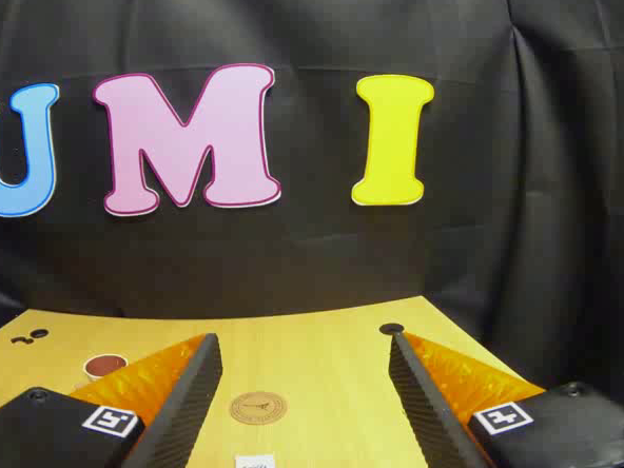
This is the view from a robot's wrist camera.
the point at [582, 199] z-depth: 23.6 inches
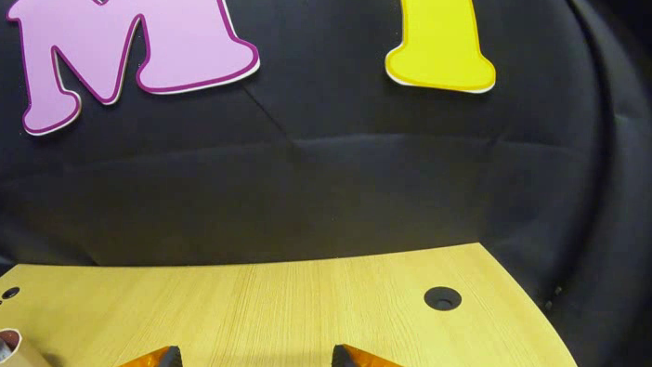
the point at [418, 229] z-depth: 18.3 inches
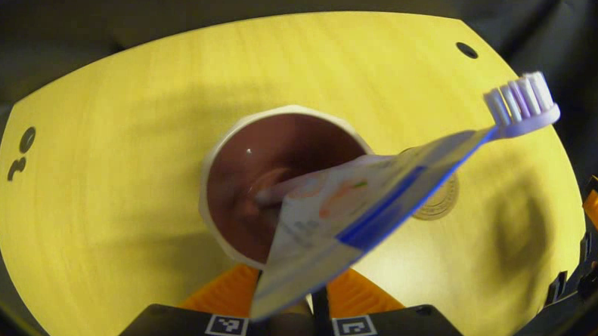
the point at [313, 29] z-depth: 10.6 inches
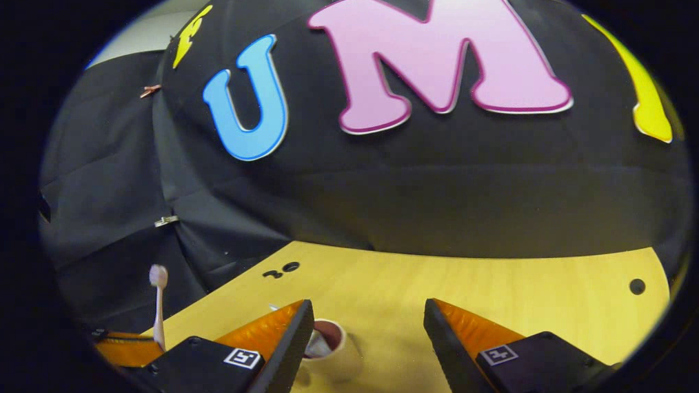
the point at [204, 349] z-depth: 2.3 inches
